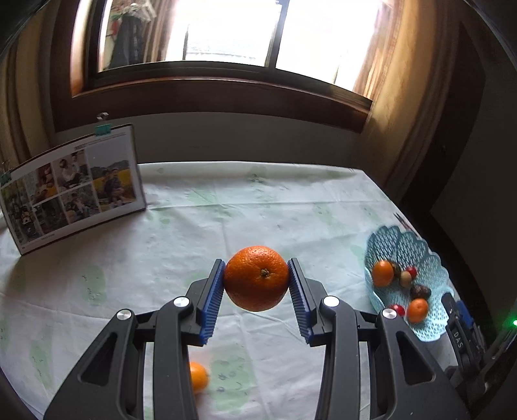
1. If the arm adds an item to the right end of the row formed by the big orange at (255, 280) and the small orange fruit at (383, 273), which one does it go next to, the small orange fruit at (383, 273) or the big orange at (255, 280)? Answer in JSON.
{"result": "the small orange fruit"}
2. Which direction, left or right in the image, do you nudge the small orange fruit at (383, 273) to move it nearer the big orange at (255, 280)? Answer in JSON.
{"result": "left"}
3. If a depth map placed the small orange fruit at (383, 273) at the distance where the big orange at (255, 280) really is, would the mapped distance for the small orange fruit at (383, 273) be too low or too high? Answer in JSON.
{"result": "too low"}
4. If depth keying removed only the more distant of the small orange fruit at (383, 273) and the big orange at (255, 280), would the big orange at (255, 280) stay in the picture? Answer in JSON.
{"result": "yes"}
